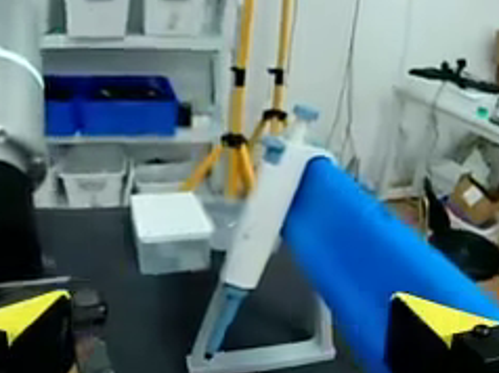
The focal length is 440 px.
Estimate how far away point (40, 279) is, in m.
0.230
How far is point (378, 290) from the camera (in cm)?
21.1
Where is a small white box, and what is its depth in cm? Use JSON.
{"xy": [170, 225], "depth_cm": 60.7}
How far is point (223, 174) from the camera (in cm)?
222.4
